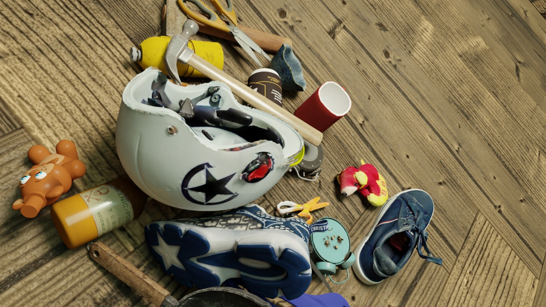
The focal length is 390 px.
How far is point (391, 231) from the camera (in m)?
0.754
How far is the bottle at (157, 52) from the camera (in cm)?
73.7
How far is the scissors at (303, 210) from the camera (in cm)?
76.3
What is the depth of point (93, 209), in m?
0.541
